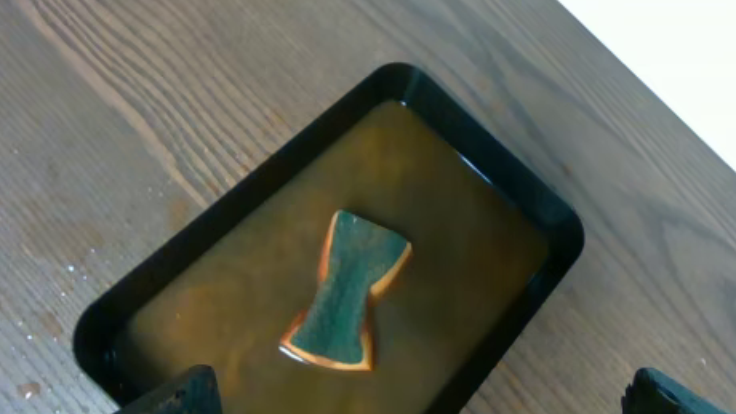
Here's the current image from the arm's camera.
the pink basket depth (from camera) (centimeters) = Can't see any pink basket.
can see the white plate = N.
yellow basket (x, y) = Not in the image.
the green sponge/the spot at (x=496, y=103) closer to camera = green sponge
